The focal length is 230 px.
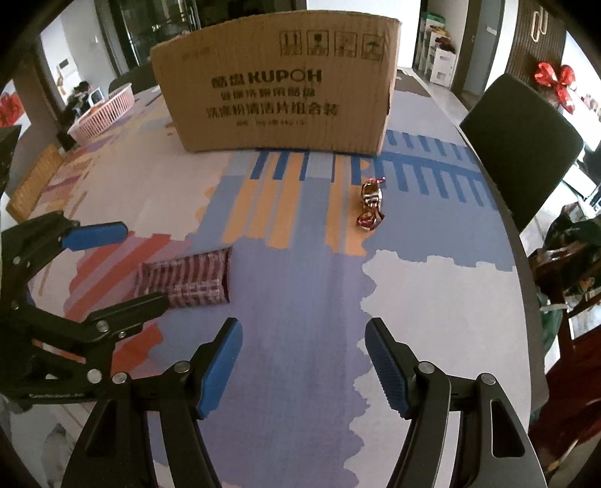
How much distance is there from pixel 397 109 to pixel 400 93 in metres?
0.09

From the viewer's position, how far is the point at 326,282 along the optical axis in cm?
16.2

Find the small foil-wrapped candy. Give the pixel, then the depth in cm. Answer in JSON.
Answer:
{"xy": [370, 204], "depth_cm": 17.4}

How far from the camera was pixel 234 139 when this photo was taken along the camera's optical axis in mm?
222

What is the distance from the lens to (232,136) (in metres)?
0.22

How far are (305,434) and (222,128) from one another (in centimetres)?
27.9

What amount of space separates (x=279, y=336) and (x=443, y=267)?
0.14 meters

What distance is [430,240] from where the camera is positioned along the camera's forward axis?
17.3cm

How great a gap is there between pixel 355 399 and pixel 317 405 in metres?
0.02

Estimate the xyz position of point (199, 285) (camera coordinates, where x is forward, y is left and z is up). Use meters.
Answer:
(0.156, 0.076, -0.020)

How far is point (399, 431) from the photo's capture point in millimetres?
108

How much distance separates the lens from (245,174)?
218 mm

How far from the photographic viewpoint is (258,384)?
130 mm

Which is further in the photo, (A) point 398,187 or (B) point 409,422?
(A) point 398,187

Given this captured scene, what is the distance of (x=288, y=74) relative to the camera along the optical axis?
14.8 centimetres

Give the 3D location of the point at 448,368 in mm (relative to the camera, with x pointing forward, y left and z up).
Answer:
(125, -101, -77)

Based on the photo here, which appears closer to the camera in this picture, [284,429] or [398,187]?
[284,429]

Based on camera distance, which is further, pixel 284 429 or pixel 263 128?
pixel 263 128
